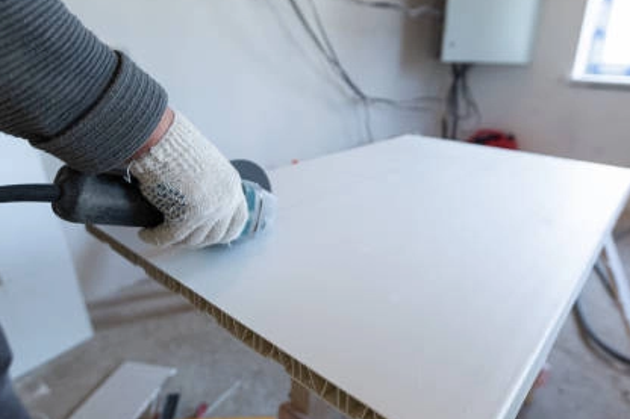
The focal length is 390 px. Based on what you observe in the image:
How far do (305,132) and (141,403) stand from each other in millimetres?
1285

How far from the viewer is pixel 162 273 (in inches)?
20.7

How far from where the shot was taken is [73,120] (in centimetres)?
35

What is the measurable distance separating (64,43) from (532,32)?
8.61 ft

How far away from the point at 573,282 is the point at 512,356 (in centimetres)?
18

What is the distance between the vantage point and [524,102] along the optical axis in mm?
2435

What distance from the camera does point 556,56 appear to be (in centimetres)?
223

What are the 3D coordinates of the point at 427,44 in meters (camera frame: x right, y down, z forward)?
(0.73, -1.06, 2.40)

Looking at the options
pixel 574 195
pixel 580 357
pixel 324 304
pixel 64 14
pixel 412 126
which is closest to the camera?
pixel 64 14

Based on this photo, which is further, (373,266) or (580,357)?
(580,357)

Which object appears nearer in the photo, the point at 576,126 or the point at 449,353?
the point at 449,353

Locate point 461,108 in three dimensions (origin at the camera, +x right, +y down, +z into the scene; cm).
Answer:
(107, -74, 271)

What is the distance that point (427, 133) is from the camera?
8.94 ft

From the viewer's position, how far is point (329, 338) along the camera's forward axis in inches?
15.7

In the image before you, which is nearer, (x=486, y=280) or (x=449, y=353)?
(x=449, y=353)

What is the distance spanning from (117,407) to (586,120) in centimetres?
269

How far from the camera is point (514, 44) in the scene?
7.14ft

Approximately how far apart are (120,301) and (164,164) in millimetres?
1319

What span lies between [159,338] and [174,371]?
18cm

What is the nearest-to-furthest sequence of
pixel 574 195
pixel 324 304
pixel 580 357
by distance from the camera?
pixel 324 304
pixel 574 195
pixel 580 357

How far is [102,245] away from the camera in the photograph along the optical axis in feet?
4.90

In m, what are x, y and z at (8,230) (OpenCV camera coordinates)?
(-0.84, 0.06, 1.17)

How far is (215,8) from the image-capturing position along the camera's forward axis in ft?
4.79
